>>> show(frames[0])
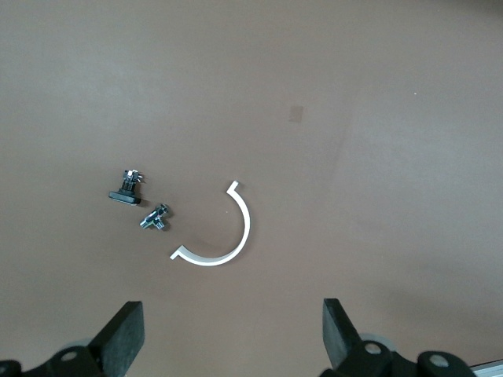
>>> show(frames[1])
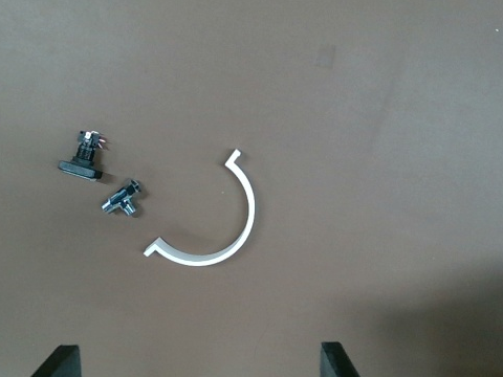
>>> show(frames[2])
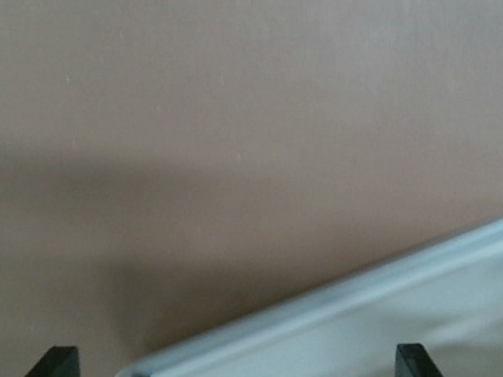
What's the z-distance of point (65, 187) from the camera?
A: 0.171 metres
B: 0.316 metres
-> B
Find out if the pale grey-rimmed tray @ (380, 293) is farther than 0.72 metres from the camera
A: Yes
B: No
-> B
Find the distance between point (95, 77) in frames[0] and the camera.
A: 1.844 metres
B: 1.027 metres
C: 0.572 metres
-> C
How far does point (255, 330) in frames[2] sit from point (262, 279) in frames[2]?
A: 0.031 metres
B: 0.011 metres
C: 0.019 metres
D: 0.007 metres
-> A
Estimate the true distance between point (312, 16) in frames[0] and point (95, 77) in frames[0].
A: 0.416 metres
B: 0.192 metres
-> A
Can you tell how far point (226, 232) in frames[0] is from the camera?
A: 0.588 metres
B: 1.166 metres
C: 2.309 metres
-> A
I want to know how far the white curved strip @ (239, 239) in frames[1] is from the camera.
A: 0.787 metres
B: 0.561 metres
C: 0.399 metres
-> B
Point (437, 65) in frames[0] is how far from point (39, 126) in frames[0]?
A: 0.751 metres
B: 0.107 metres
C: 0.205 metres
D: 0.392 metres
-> A
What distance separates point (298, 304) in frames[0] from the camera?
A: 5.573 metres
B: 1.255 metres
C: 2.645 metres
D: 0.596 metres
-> D
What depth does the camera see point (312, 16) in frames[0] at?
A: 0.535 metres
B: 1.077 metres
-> A
